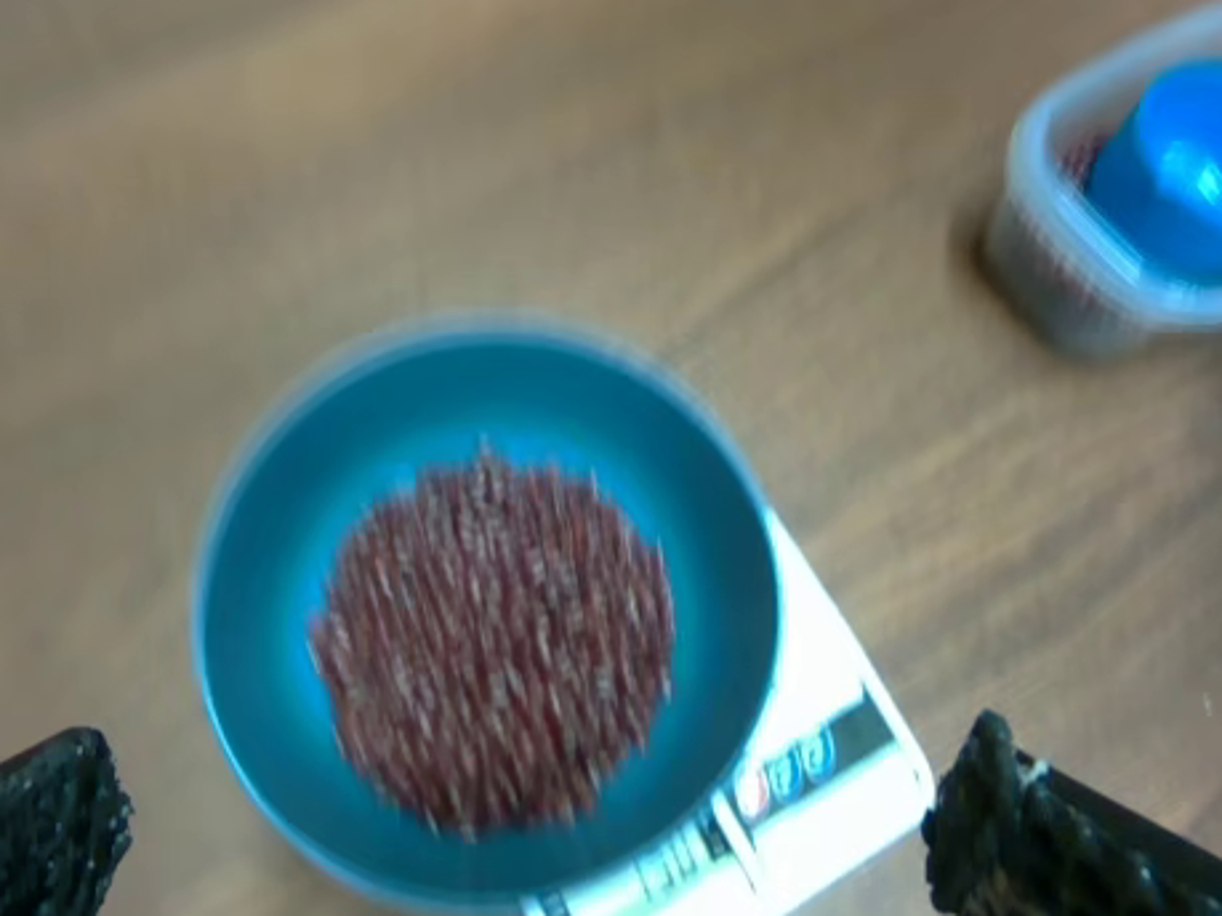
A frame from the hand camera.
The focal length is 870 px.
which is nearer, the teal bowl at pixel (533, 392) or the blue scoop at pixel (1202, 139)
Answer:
the teal bowl
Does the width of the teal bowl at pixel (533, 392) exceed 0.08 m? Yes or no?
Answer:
yes
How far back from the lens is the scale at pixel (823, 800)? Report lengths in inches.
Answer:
approximately 12.2 in
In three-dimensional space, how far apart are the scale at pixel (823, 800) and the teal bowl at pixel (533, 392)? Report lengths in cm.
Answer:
approximately 17.9 cm
